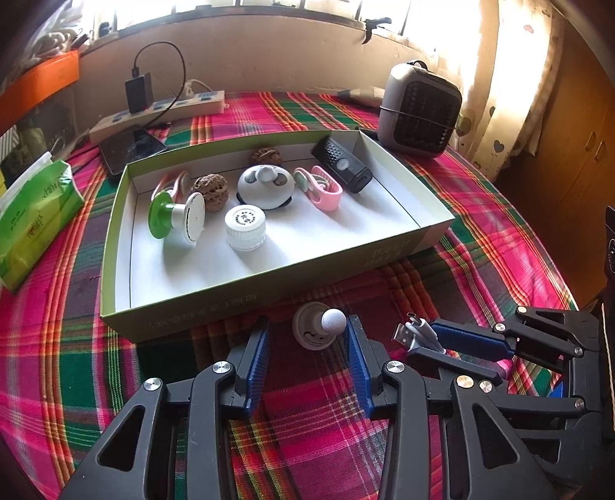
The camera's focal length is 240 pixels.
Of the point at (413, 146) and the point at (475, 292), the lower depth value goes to the point at (475, 292).
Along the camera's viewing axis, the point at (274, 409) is 4 in out.
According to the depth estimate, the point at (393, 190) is 8 in from the camera.
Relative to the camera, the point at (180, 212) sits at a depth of 5 in.
